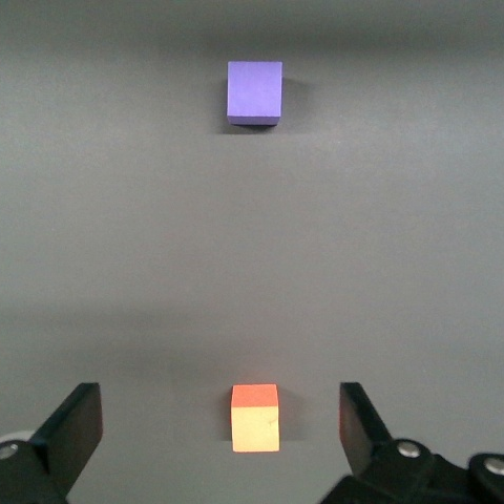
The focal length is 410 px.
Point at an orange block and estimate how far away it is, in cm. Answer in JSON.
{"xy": [253, 401], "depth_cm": 52.8}
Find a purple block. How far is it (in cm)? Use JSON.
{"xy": [253, 81], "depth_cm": 46.3}
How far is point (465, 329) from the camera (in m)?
0.553
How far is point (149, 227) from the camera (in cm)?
54.6
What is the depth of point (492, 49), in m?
0.500
